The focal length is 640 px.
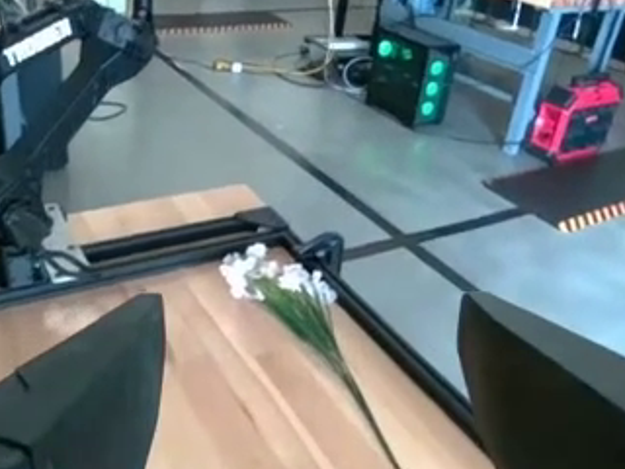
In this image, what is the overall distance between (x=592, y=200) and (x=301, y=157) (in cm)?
143.7

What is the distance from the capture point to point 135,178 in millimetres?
2871

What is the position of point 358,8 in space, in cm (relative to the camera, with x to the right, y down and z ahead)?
(35.2, -178.5, 500.2)

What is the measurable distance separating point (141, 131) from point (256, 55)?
172.0cm

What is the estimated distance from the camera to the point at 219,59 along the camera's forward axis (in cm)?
460.6

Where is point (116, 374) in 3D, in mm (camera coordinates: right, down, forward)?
(-24, 17, 76)

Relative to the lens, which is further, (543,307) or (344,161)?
(344,161)

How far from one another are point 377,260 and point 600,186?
1.510m

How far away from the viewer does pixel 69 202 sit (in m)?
2.623

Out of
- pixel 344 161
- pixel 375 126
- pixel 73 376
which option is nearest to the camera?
pixel 73 376

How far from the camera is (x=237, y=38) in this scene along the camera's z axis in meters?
5.101

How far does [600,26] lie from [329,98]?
1.591 meters

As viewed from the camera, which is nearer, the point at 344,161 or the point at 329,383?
the point at 329,383

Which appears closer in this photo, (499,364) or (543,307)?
(499,364)

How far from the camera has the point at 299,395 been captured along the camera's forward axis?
0.689 meters

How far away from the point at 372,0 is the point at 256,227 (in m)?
4.481

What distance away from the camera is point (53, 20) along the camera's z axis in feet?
2.184

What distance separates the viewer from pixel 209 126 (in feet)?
11.494

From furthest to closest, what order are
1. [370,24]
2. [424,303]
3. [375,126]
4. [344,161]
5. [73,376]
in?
[370,24], [375,126], [344,161], [424,303], [73,376]

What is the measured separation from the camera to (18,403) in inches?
2.53

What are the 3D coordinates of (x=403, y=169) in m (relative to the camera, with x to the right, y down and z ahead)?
(0.453, -0.336, 3.277)

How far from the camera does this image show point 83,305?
769 millimetres
